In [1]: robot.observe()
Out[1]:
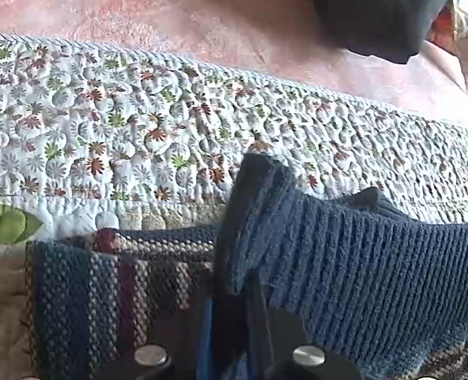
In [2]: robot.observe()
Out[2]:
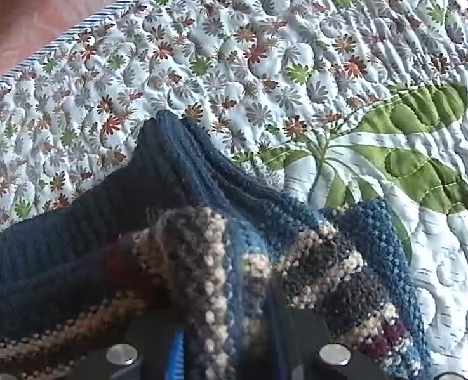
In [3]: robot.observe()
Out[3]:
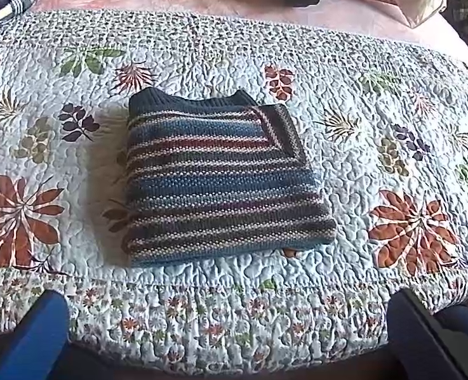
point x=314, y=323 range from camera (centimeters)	45.4
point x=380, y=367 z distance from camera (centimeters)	59.5
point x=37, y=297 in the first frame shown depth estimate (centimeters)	19.4
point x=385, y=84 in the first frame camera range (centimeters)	53.6
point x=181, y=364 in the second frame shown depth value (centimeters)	8.2
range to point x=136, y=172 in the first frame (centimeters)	28.8
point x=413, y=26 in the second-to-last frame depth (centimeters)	20.4
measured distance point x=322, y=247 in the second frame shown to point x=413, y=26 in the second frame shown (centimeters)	14.7
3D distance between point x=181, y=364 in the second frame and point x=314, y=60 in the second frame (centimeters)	18.7
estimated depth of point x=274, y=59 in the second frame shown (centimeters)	22.0
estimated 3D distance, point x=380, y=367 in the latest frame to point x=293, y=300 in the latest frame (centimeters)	27.7
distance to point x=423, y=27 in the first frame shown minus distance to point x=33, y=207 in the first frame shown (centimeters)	21.5
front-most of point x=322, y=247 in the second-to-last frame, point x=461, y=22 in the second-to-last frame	point x=322, y=247 in the second-to-last frame
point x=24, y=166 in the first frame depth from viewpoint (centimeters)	24.8
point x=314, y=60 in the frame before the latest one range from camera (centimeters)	21.7
